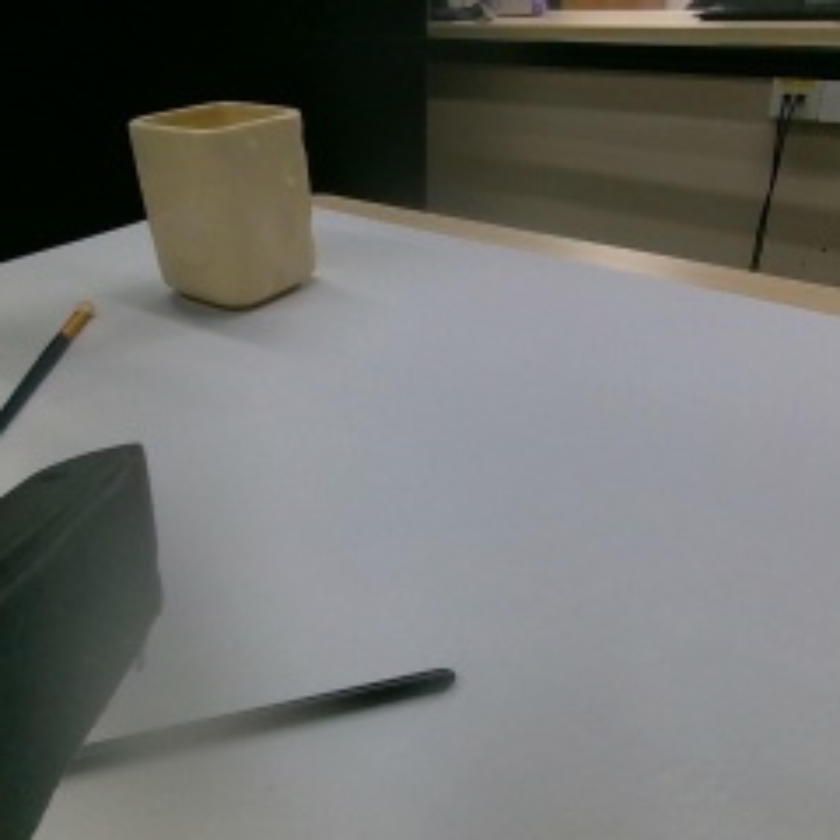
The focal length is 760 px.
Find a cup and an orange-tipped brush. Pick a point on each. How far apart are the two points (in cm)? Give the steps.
Cup: pixel (225, 201), depth ≈ 43.9 cm
Orange-tipped brush: pixel (36, 372), depth ≈ 40.8 cm
Offset in the image plane ≈ 13.7 cm
Depth offset = 43.9 - 40.8 = 3.1 cm
Total distance = sqrt(offset in the image plane^2 + depth offset^2) = sqrt(13.7^2 + 3.1^2) = 14.0 cm
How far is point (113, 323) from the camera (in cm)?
46.9
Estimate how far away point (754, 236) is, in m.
1.48
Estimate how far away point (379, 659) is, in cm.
23.6
